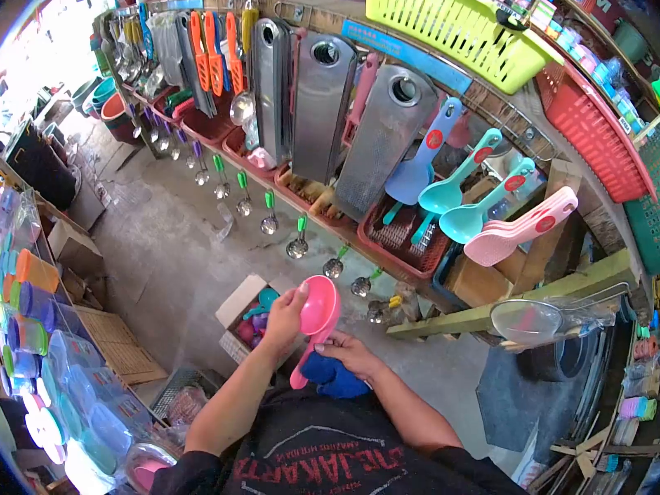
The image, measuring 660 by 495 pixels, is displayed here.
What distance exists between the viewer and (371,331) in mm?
1314

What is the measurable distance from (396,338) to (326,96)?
1.260 metres

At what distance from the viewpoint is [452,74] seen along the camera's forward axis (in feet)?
0.700

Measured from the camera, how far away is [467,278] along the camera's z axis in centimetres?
62.2

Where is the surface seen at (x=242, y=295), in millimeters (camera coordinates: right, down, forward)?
(-408, 223, 1119)

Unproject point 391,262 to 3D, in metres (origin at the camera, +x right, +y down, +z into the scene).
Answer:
(0.174, 0.043, 0.710)

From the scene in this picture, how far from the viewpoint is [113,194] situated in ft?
4.220

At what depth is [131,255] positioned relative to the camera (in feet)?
3.996

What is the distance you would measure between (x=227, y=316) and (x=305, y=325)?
840 millimetres

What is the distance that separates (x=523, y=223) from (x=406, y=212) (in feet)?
1.664

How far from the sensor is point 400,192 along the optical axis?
0.416 m

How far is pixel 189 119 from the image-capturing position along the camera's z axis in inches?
29.60

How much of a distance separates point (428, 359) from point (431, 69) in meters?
1.467

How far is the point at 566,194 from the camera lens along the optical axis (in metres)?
0.185

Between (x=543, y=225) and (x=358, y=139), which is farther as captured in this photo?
(x=358, y=139)

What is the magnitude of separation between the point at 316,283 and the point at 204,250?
111.5cm

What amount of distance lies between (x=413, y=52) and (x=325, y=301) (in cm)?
38.5

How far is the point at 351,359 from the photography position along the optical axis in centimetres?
39.1

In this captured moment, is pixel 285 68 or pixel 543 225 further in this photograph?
pixel 285 68

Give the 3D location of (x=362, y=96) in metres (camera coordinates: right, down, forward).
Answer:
(0.043, -0.209, 0.305)
